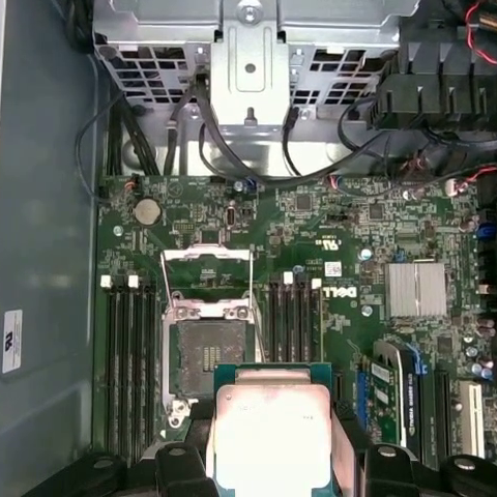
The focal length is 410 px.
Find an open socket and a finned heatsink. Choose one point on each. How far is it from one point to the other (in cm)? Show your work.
Open socket: pixel (205, 357), depth ≈ 31.3 cm
Finned heatsink: pixel (416, 290), depth ≈ 31.5 cm
Gap in the image plane ≈ 17.0 cm
Depth gap = 31.5 - 31.3 = 0.2 cm
Total distance = sqrt(gap in the image plane^2 + depth gap^2) = sqrt(17.0^2 + 0.2^2) = 17.0 cm
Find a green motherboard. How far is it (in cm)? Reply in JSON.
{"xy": [334, 239], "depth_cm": 32.6}
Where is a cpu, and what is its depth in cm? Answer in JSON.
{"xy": [272, 434], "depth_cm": 14.7}
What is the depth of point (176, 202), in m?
0.325
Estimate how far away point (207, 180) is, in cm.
32.8
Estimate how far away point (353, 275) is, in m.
0.323
